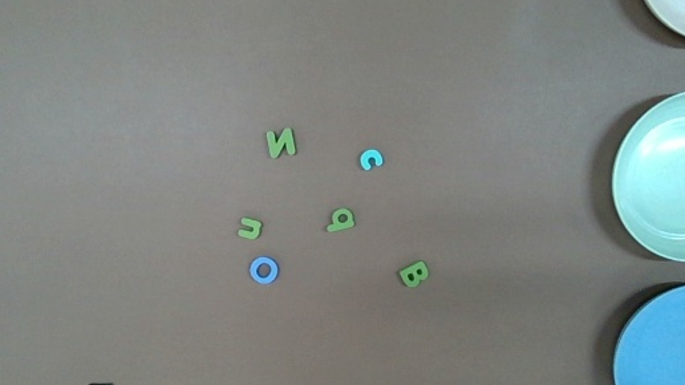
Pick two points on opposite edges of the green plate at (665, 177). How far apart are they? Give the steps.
Actual size ≈ 18.2 cm
Opposite edges: (666, 100), (666, 256)
Size in the image = 256 - 100 = 156 px
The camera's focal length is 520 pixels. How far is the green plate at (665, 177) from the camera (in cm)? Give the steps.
Distance from the camera = focal length × actual size / size in the image = 520 × 18.2 / 156 = 60.7 cm
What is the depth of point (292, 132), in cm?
60.8
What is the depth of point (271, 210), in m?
0.619
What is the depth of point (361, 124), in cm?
60.6
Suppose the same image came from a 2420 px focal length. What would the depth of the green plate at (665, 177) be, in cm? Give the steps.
Distance from the camera = focal length × actual size / size in the image = 2420 × 18.2 / 156 = 282.3 cm
